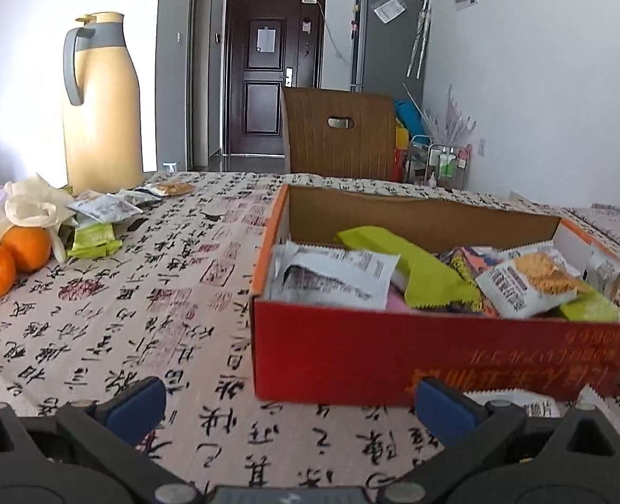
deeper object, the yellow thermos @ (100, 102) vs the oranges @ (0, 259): the yellow thermos
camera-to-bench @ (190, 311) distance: 0.29m
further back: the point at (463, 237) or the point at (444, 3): the point at (444, 3)
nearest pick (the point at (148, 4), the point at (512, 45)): the point at (512, 45)
